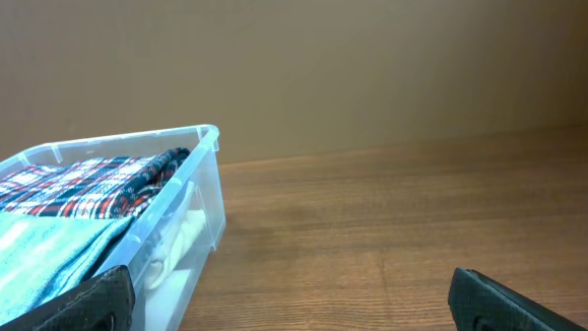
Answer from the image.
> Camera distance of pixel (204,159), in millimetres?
376 millimetres
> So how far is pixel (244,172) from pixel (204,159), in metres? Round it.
0.24 metres
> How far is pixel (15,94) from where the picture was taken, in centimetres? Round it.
60 centimetres
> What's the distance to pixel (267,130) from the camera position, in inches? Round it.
24 inches
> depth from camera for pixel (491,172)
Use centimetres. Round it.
49 centimetres
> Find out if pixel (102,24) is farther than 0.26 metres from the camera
yes
